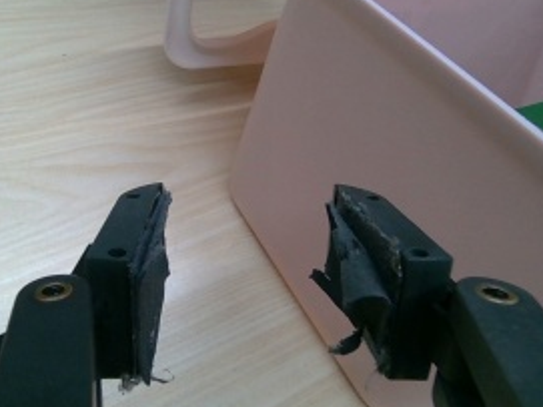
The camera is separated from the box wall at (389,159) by 14.2 cm.
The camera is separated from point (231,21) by 36.6 cm.
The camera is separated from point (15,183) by 19.8 cm.
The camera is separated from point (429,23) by 23.7 cm.
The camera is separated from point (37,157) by 21.2 cm.
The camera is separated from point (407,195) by 14.0 cm.
